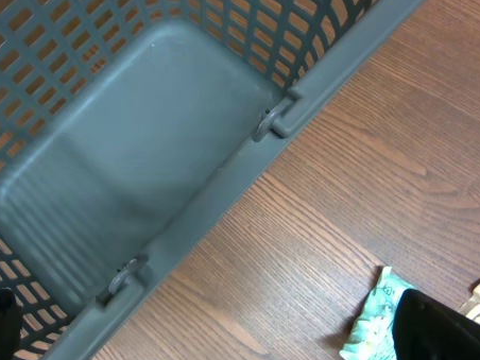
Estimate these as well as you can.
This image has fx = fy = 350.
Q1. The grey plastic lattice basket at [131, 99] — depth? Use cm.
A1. 44.8 cm.

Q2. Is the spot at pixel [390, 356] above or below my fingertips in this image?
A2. Below.

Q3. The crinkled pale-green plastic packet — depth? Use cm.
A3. 34.4 cm.

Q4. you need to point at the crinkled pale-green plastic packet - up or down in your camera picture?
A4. Down.

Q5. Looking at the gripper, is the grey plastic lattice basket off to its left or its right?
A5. Left.

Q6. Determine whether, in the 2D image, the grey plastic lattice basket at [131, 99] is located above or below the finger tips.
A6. Above.

